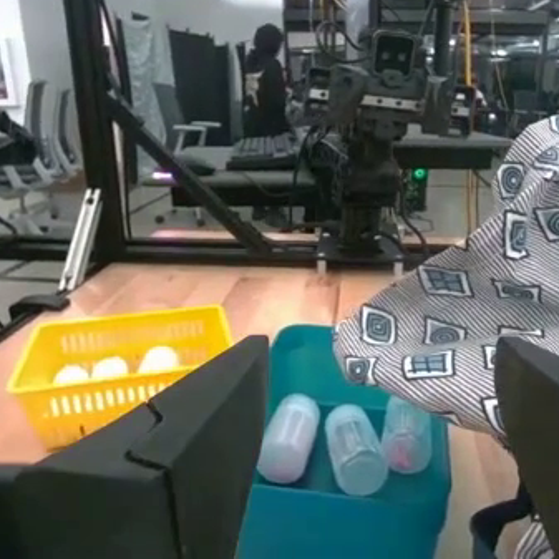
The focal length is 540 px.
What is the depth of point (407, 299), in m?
0.239
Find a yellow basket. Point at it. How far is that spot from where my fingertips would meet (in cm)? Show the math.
Where the fingertips would meet: at (393, 358), depth ≈ 10.9 cm
Yellow basket: at (73, 408), depth ≈ 37.2 cm
Ahead = object depth - fingertip depth = 37.2 - 10.9 = 26.3 cm
Right of the fingertips ≈ -19.5 cm
Down from the fingertips ≈ 8.0 cm
Total distance = √(ahead² + right² + down²) = √(26.3² + (-19.5)² + 8.0²) = 33.7 cm
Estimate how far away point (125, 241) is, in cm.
78.7
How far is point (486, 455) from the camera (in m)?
0.389
